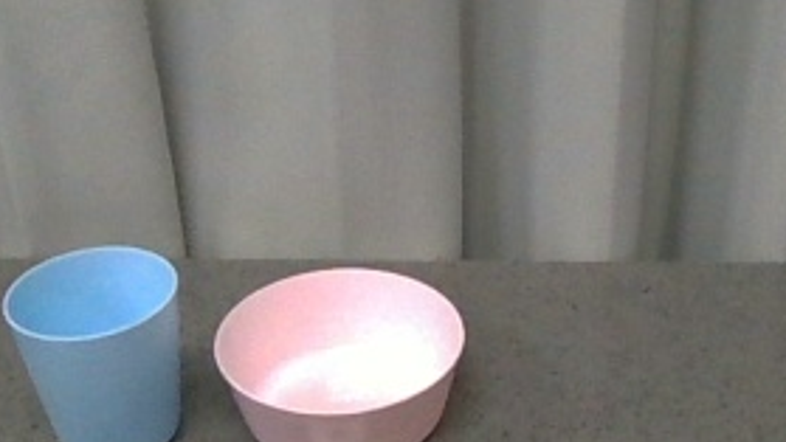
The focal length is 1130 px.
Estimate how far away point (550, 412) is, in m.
0.563
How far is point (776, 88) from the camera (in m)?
0.649
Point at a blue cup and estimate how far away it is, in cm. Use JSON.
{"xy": [116, 288], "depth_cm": 54.3}
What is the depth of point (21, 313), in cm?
50.9
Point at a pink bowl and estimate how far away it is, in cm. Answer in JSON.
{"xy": [336, 358], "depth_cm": 59.1}
